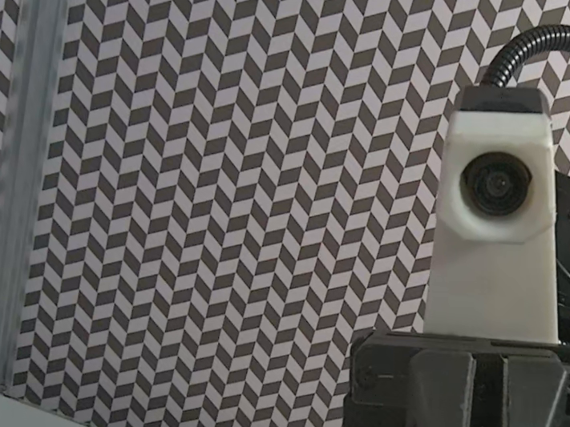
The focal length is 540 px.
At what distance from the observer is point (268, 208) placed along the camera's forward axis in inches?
29.90

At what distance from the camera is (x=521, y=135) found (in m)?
0.14

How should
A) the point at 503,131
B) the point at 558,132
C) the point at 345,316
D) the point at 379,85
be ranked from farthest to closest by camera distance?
the point at 345,316 > the point at 379,85 > the point at 558,132 > the point at 503,131

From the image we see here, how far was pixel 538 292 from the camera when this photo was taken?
0.16 m

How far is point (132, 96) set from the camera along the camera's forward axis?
31.38 inches

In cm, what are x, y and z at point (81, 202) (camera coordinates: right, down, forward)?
(-24.7, -0.2, 83.5)

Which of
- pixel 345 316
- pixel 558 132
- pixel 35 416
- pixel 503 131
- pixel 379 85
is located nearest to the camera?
pixel 503 131

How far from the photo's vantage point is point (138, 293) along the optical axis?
2.719ft

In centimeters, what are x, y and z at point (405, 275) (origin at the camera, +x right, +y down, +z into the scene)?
(16.3, 7.8, 71.0)

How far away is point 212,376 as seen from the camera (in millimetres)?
811

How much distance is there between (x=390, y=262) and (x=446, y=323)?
539mm

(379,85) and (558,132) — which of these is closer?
(558,132)

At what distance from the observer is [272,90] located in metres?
0.74

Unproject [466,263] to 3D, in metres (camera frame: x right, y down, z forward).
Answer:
(0.061, 0.015, 0.172)

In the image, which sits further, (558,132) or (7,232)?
(7,232)

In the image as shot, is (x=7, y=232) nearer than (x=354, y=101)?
No

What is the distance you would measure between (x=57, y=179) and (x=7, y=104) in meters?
0.09

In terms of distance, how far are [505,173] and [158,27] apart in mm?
681

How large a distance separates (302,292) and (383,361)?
577 mm

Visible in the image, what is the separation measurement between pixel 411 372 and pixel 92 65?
28.65 inches

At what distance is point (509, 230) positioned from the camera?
15.4 centimetres

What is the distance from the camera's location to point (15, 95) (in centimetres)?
80.5

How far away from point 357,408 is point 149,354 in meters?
0.69
